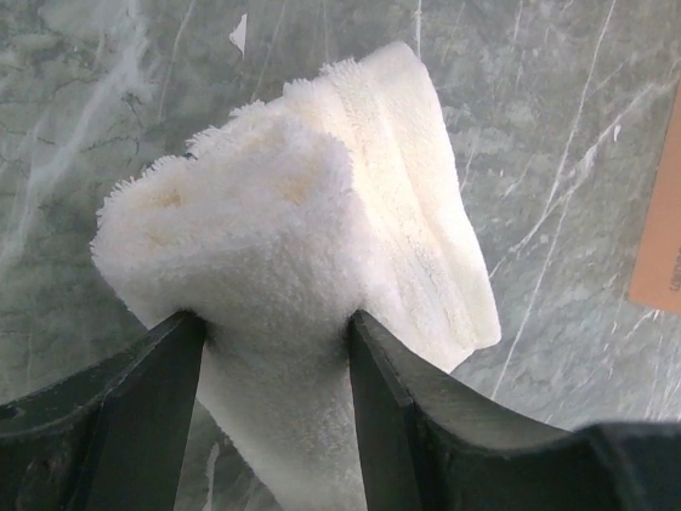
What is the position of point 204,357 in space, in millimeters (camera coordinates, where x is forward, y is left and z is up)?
(146, 39, -29)

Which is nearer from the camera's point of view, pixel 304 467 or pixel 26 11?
pixel 26 11

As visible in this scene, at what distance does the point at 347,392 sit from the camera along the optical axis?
15.7cm

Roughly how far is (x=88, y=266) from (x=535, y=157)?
8.74 inches

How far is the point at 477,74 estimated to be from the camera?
0.753 ft

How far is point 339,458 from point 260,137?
99 mm

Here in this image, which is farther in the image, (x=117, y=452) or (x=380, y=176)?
(x=380, y=176)

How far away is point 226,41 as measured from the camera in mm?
151

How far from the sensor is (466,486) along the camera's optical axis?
5.3 cm

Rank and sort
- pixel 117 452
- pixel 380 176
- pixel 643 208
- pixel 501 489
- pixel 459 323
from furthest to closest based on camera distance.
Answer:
pixel 643 208 → pixel 459 323 → pixel 380 176 → pixel 117 452 → pixel 501 489

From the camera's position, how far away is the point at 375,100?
6.54 inches

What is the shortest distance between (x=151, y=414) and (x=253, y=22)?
0.117 m

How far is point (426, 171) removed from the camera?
186 mm

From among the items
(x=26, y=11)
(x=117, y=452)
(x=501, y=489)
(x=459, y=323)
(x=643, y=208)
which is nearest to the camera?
(x=501, y=489)

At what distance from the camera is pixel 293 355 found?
14.1 cm

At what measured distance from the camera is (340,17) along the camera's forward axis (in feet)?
0.578

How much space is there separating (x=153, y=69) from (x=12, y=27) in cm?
3.5

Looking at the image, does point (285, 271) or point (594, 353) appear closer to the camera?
point (285, 271)

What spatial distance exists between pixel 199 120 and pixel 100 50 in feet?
0.107

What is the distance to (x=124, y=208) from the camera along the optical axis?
12.7 cm

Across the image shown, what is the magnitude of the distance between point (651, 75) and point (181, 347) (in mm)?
342

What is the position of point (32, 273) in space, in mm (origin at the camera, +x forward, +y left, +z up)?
(130, 81, -5)

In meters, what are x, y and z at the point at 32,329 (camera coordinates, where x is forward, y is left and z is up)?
(0.133, 0.083, -0.020)
